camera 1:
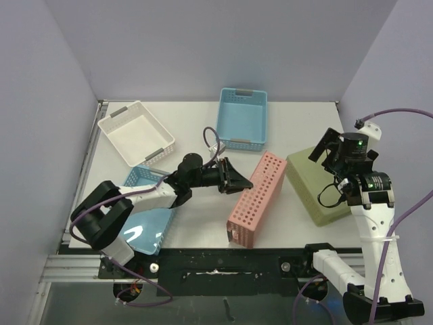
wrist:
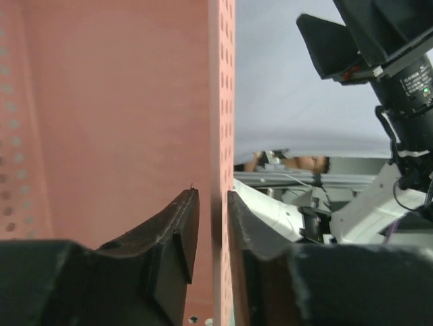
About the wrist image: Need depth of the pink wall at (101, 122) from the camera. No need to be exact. 214 millimetres.
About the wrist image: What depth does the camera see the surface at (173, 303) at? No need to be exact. 68 millimetres.
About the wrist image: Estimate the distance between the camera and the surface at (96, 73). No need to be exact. 206 millimetres.
